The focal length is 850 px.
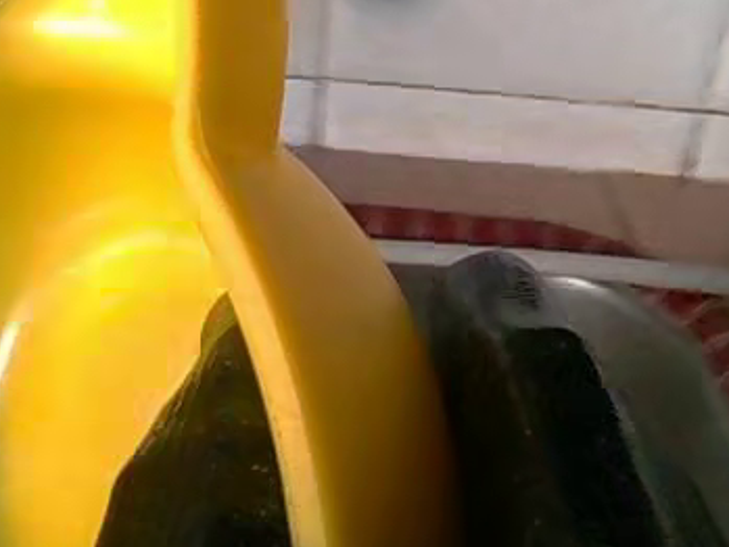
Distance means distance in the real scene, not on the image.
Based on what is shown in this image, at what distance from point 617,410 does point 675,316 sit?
0.948 ft

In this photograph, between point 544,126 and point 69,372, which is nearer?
point 69,372

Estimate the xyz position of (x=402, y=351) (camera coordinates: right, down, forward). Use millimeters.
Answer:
(3, 6, 69)

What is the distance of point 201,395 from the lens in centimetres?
6.9

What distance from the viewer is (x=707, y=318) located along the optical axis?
0.33 metres

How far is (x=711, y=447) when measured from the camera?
29.7cm

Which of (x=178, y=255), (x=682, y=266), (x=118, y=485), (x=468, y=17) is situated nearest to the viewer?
(x=118, y=485)

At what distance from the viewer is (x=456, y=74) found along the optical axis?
42.0 centimetres

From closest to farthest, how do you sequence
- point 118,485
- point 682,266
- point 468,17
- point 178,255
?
point 118,485
point 178,255
point 682,266
point 468,17

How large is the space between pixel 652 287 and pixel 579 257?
0.099ft

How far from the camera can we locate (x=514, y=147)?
1.425ft

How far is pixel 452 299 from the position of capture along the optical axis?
0.265ft

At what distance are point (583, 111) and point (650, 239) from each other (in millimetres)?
84

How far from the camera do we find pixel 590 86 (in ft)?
1.38

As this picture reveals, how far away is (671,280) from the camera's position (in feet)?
1.13

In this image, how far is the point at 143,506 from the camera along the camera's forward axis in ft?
0.20

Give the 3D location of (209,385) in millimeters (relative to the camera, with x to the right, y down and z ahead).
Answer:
(-13, 9, 69)

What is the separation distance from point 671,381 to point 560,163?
148 mm

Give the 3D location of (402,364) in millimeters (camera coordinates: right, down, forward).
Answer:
(3, 7, 68)

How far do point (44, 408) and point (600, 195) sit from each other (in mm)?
321

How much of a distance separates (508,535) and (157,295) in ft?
0.29

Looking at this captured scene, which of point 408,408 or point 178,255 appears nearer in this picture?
point 408,408

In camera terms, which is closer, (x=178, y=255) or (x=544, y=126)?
(x=178, y=255)
